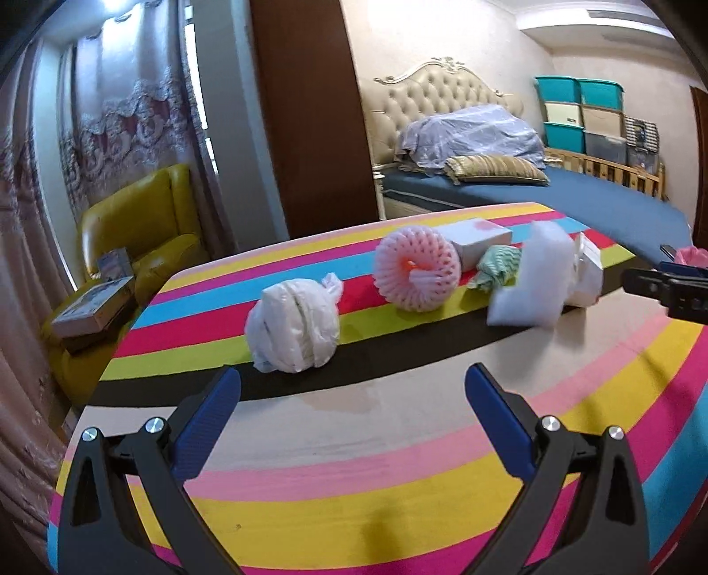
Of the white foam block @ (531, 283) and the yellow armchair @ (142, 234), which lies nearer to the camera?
The white foam block is the nearer one.
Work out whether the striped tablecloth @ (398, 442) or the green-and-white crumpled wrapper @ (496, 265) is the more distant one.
The green-and-white crumpled wrapper lies farther out.
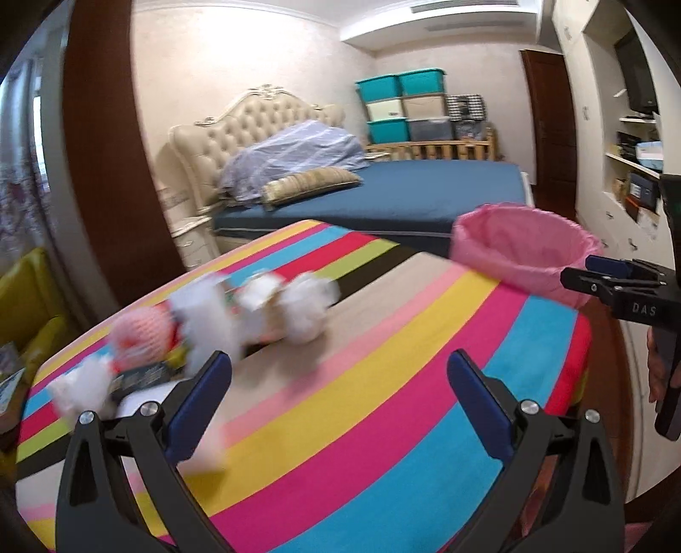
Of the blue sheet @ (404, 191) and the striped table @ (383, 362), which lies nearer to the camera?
The striped table is the nearer one.
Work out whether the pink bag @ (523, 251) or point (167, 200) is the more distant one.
Point (167, 200) lies farther out.
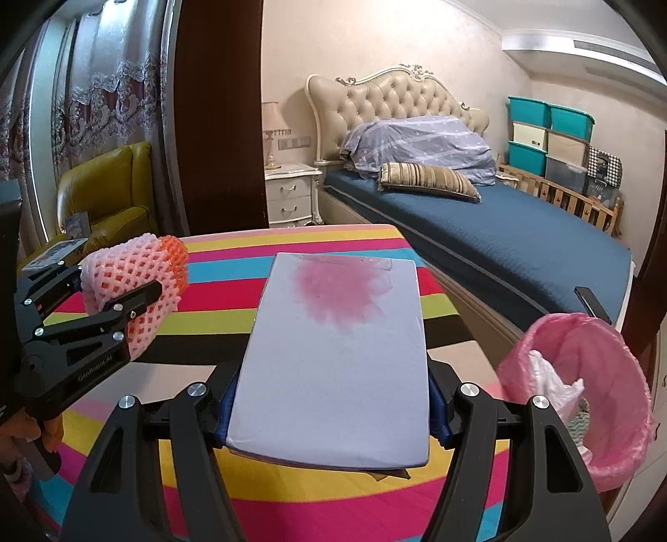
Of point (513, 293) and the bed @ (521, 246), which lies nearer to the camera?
Point (513, 293) is the nearer one.
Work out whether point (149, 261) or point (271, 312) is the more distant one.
Point (149, 261) lies farther out.
